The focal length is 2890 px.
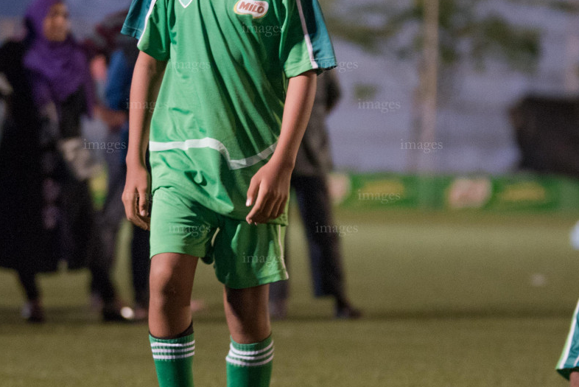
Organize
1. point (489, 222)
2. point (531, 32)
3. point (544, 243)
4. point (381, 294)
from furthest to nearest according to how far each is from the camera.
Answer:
point (531, 32)
point (489, 222)
point (544, 243)
point (381, 294)

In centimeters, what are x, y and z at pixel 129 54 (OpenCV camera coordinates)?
(-81, -71, 1467)

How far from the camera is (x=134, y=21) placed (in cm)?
796

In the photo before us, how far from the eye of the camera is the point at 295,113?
25.0 feet

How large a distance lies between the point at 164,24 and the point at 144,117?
0.86ft

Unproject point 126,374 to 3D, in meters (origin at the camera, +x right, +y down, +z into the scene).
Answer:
(-0.68, 0.75, 12.09)

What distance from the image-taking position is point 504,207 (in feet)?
120

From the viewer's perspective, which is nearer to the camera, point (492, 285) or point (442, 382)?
point (442, 382)

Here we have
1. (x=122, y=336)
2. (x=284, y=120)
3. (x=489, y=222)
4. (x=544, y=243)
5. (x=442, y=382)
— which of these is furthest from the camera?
(x=489, y=222)

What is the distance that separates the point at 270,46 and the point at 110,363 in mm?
5056

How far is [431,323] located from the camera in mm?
16101

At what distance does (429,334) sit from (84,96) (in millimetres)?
2295

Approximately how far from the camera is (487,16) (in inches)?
1726

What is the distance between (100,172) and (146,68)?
25.2ft

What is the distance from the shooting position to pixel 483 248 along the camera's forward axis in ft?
88.5

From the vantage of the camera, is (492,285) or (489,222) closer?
(492,285)

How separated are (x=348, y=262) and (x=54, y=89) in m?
8.53

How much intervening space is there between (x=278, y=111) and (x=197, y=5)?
376 mm

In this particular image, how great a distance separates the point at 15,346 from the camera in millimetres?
13761

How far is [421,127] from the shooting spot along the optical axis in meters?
39.7

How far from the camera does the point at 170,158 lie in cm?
781

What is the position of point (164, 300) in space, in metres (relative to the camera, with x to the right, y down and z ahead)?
(-0.34, 0.29, 7.81)

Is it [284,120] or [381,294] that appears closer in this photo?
[284,120]
